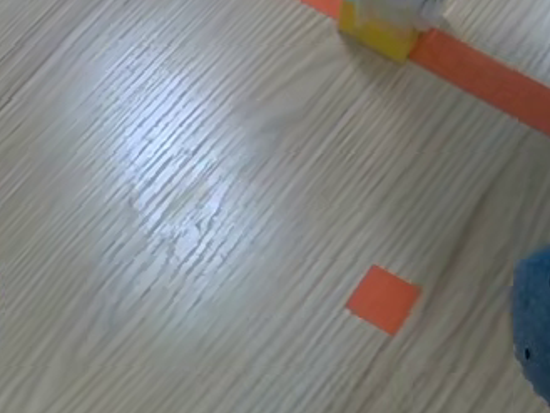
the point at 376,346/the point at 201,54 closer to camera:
the point at 376,346
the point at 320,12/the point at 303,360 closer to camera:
the point at 303,360
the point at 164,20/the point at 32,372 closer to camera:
the point at 32,372
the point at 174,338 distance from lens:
0.226m
